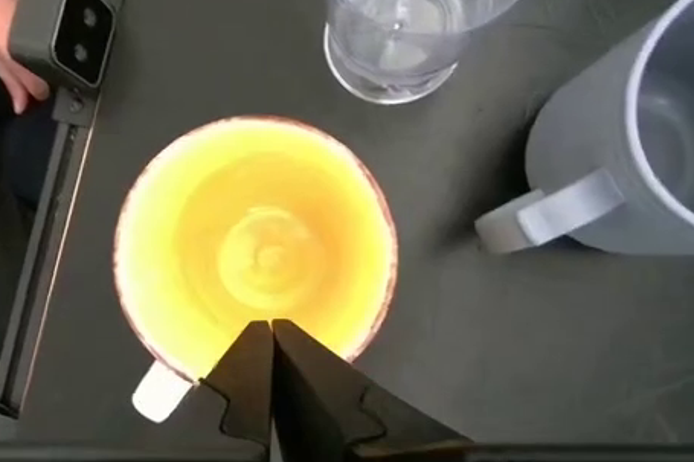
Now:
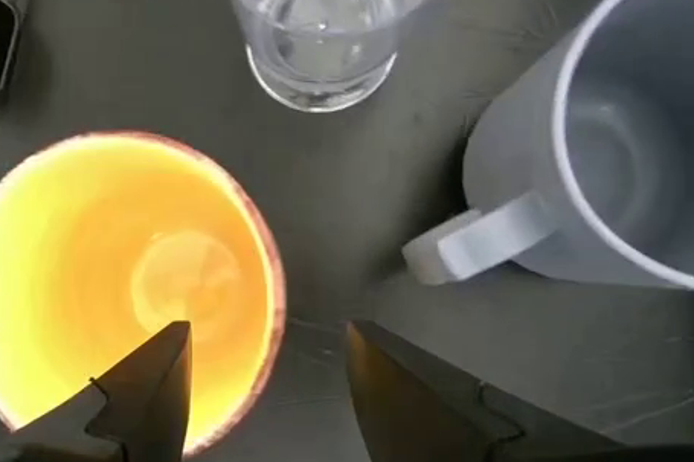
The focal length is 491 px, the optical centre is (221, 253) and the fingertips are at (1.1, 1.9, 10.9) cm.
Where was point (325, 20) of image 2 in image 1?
[400, 21]
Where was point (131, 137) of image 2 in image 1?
[271, 121]
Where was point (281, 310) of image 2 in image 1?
[393, 280]
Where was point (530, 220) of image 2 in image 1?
[599, 194]
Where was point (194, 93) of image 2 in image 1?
[273, 85]
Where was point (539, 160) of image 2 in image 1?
[610, 142]
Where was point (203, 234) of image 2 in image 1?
[293, 207]
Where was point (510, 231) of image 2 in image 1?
[582, 203]
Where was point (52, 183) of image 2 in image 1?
[198, 161]
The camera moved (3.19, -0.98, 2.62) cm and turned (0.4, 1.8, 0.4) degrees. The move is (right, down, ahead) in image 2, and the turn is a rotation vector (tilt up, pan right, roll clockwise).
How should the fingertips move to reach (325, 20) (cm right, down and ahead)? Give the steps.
Match in image 1: (400, 21)
Lens distortion: small
Without the rotation = (400, 21) rotated by (-0.4, -1.8, -0.4) degrees = (381, 26)
Disparity in x = 381 - 325 = 56 px
Pixels from centre = 381 - 221 = 160 px
Depth = (focal length * move right - pixels from centre * move ahead) / disparity = (491 * 3.19 - 160 * 2.62) / 56 = (1566.29 - 419.2) / 56 = 1147.09 / 56 = 20.5 cm
Right of the camera = (x - centre x) * depth / focal length = (325 - 221) * 20.5 / 491 = 4.3 cm
Down from the camera = (y - centre y) * depth / focal length = (20 - 253) * 20.5 / 491 = -9.7 cm
From the fingertips = (right, down, depth) - fingertips = (4.3, -9.7, 20.5) - (1.1, 1.9, 10.9) = (3.2, -11.6, 9.6) cm
Would closing now pinch that exact spot? no
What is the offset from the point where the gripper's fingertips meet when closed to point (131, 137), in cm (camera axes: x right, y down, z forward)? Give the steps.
Match in image 1: (271, 121)
Lens distortion: small
Without the rotation = (271, 121) rotated by (-0.4, -1.8, -0.4) degrees = (254, 125)
Disparity in x = 254 - 131 = 123 px
Pixels from centre = 254 - 221 = 33 px
Depth = (focal length * move right - pixels from centre * move ahead) / disparity = (491 * 3.19 - 33 * 2.62) / 123 = (1566.29 - 86.46) / 123 = 1479.83 / 123 = 12.0 cm
Right of the camera = (x - centre x) * depth / focal length = (131 - 221) * 12.0 / 491 = -2.2 cm
Down from the camera = (y - centre y) * depth / focal length = (137 - 253) * 12.0 / 491 = -2.8 cm
From the fingertips = (right, down, depth) - fingertips = (-2.2, -2.8, 12.0) - (1.1, 1.9, 10.9) = (-3.3, -4.7, 1.1) cm
Would closing now pinch that exact spot? no
